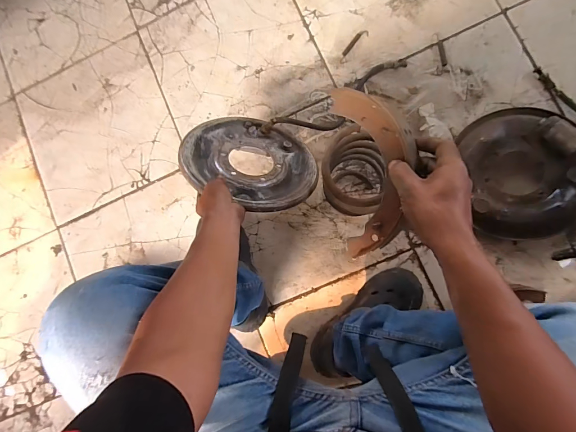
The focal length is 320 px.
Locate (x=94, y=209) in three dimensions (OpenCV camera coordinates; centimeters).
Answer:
(-51.5, -1.8, 83.2)

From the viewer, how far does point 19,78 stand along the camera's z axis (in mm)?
866

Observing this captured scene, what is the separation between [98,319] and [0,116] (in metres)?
0.911

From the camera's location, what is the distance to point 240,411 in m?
0.379

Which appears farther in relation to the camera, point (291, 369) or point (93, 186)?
point (93, 186)

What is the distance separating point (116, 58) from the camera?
2.744 ft

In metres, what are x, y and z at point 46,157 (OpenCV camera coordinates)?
(-0.660, -0.161, 0.850)

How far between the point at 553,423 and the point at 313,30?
81.3 centimetres

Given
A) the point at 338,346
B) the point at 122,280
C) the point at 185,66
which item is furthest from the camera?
the point at 185,66

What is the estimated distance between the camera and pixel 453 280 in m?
0.323

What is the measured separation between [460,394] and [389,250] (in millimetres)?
374

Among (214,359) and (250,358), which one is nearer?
(214,359)

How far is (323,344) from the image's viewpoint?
0.672 m

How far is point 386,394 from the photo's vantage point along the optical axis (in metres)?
0.411

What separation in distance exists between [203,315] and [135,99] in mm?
715

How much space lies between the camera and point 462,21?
72.9 cm

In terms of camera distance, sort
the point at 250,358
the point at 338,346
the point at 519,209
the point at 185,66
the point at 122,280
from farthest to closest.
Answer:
1. the point at 185,66
2. the point at 519,209
3. the point at 338,346
4. the point at 250,358
5. the point at 122,280

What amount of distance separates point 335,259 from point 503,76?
55.2cm

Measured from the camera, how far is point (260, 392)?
394 millimetres

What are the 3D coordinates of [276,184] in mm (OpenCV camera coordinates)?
(-24, -61, 618)

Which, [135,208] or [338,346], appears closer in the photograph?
[338,346]

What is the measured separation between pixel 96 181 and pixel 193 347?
712 millimetres

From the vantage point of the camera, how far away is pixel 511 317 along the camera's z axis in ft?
0.962
